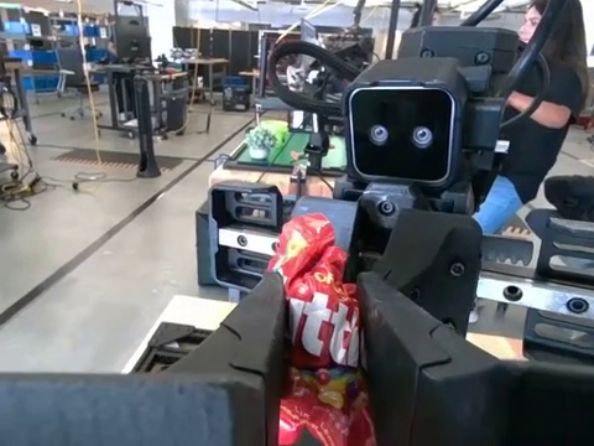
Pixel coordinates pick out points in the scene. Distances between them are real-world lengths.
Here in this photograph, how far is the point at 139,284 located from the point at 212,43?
14.364ft

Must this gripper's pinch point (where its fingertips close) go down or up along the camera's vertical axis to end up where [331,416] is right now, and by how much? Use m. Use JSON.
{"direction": "down", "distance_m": 0.027}

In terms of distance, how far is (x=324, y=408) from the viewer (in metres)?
0.097

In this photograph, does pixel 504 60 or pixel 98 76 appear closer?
pixel 504 60

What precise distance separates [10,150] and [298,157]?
360.5cm

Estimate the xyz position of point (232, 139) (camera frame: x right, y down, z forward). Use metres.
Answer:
(-0.913, -1.166, 5.585)

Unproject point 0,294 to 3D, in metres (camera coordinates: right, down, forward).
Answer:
(-1.679, 0.404, 2.182)

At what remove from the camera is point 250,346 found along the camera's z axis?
0.216ft

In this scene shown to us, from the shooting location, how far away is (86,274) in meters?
2.422

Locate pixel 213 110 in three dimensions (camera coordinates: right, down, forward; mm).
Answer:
(-1337, -1785, 6358)

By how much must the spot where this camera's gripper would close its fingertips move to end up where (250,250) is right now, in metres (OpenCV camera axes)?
(-0.030, -0.006, 0.097)

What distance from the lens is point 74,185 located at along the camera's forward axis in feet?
12.432

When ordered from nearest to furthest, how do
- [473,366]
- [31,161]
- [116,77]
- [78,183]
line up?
[473,366] → [78,183] → [31,161] → [116,77]

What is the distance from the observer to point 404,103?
6.56 inches

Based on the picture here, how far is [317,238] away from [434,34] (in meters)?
0.156

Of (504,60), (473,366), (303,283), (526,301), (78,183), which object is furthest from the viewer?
(78,183)

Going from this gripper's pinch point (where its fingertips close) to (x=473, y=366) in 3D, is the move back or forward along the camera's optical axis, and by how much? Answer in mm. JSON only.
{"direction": "back", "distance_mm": 49}

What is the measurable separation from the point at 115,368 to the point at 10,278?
114.5 centimetres

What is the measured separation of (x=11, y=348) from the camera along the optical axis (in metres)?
1.797

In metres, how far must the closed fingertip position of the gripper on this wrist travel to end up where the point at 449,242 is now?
0.060

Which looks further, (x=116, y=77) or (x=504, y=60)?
(x=116, y=77)

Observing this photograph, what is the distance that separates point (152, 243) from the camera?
112.35 inches

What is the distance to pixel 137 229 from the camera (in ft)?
9.941

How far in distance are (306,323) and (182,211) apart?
11.341ft

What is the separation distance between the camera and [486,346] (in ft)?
2.276

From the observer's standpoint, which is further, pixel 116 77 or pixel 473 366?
pixel 116 77

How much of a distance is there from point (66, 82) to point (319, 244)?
22.180ft
